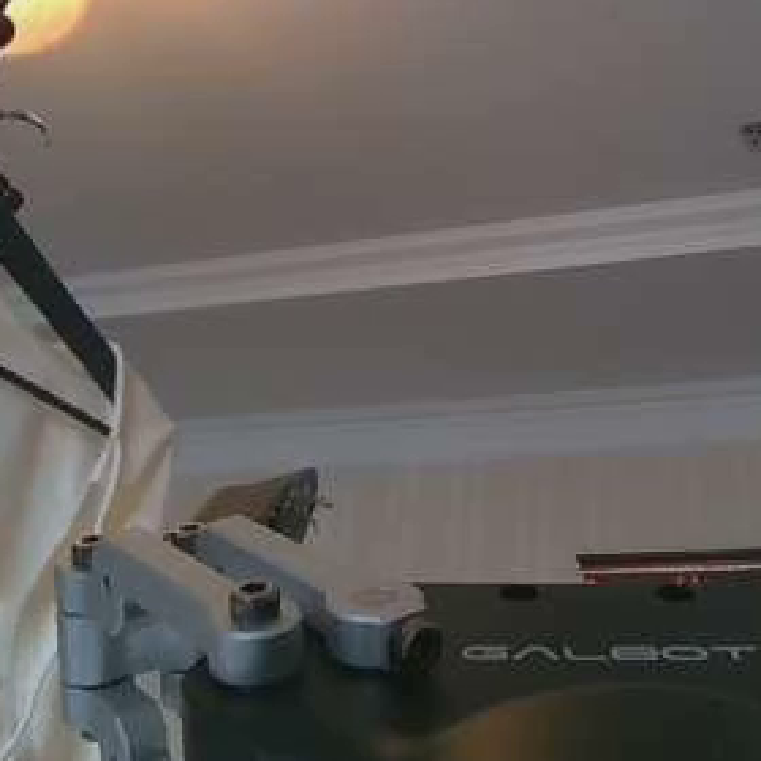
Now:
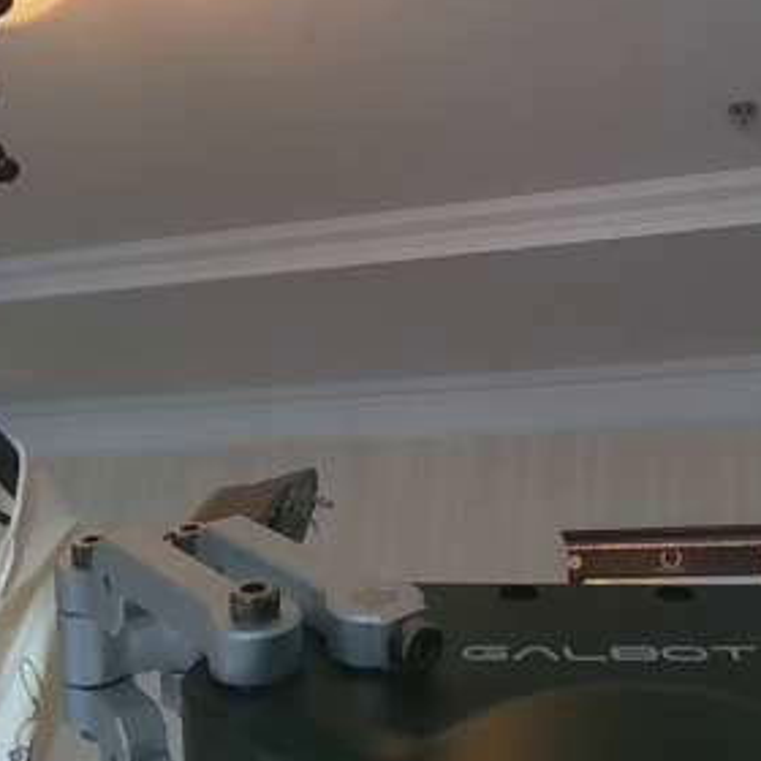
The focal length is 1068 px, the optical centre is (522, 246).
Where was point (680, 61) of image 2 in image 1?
[690, 81]
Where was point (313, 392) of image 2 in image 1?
[326, 415]
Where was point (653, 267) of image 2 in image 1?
[665, 288]
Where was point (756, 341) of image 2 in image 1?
out of view
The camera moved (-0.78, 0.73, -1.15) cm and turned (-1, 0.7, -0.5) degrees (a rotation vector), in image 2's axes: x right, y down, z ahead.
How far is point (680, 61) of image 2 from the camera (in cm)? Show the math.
In image 1: (690, 81)
Lens distortion: small
With the camera's turn undone = (690, 81) rotated by (1, -0.7, 0.5) degrees = (679, 64)
Shift in y = 64 - 61 = 3 px, too small to triangulate
Depth by eye ~ 259.0 cm
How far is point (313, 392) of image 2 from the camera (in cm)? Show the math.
In image 1: (326, 415)
Lens distortion: small
With the camera's turn undone = (326, 415) rotated by (1, -0.7, 0.5) degrees = (312, 395)
Shift in y = 395 - 392 = 3 px, too small to triangulate
Depth by eye ~ 425.0 cm
